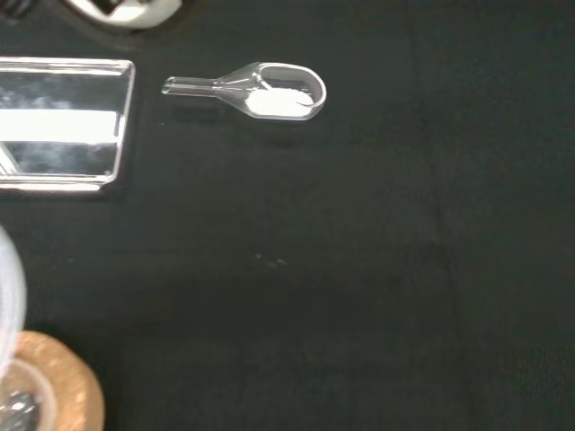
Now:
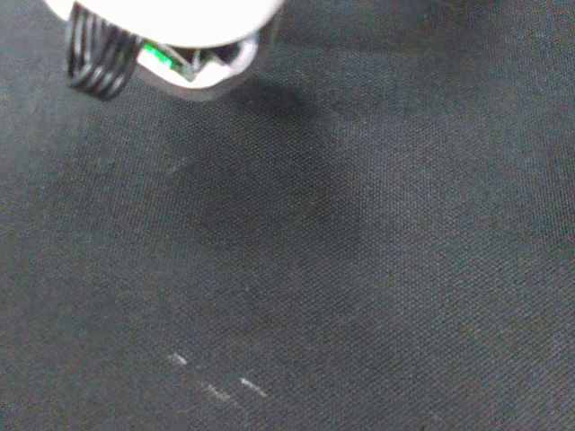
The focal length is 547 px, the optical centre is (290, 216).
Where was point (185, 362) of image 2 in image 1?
[260, 257]
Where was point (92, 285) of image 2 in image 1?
[225, 236]
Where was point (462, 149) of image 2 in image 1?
[350, 180]
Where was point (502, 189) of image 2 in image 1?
[364, 194]
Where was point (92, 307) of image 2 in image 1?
[226, 243]
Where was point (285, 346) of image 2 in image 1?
[292, 250]
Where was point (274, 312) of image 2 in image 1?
[287, 240]
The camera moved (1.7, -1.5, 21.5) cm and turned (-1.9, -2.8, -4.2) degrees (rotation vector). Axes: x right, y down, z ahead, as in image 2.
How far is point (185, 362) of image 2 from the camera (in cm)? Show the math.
Same point in image 1: (260, 257)
Lens distortion: small
Corrected for the turn = (260, 257) rotated by (1.9, 2.8, 4.2) degrees = (285, 237)
Shift in y = 237 - 362 = -125 px
Pixels from centre = 237 - 216 = 21 px
Depth = (focal length * move down - pixels from centre * move ahead) / shift = (547 * (-1.5) - 21 * 21.5) / (-125) = (-820.5 - 451.5) / (-125) = -1272 / (-125) = 10.2 cm
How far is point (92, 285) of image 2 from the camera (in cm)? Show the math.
Same point in image 1: (225, 236)
Lens distortion: small
Corrected for the turn = (225, 236) rotated by (1.9, 2.8, 4.2) degrees = (251, 214)
Shift in x = 251 - 92 = 159 px
Pixels from centre = 251 - 290 = -39 px
Depth = (focal length * move right - pixels from centre * move ahead) / shift = (547 * 1.7 - (-39) * 21.5) / 159 = (929.9 - (-838.5)) / 159 = 1768.4 / 159 = 11.1 cm
